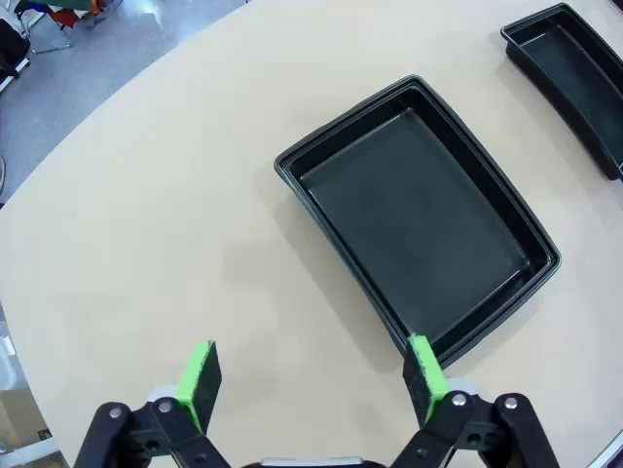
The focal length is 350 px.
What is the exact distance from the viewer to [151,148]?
0.302m

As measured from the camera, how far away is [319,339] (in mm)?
255

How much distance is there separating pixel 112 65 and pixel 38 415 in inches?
64.08

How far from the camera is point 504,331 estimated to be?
0.238m

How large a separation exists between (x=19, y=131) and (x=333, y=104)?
82.92 inches

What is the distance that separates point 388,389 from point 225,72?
1.035 ft

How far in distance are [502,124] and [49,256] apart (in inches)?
18.32

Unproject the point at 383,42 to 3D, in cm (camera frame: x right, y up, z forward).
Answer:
(6.8, 18.7, 29.4)

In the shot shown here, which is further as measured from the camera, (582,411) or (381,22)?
(381,22)

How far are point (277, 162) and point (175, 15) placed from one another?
1.710 metres

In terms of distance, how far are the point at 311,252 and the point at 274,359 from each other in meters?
0.087

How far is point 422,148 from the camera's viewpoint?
27.0 cm

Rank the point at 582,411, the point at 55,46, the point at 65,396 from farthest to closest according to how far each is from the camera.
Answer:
the point at 55,46 → the point at 65,396 → the point at 582,411

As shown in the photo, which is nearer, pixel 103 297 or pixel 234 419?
pixel 234 419

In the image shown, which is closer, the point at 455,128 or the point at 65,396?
the point at 455,128

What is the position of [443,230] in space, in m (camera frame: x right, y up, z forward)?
(0.101, 0.006, 0.257)

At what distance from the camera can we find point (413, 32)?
293 mm

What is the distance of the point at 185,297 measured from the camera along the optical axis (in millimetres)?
272

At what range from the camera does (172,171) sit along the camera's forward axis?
0.966 feet

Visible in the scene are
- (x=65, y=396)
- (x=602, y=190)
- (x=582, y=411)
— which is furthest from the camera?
(x=65, y=396)

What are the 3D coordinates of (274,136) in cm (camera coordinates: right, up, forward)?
(-3.2, 8.7, 28.8)

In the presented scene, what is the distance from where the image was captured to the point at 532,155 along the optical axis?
0.259 meters

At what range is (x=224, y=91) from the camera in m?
0.304
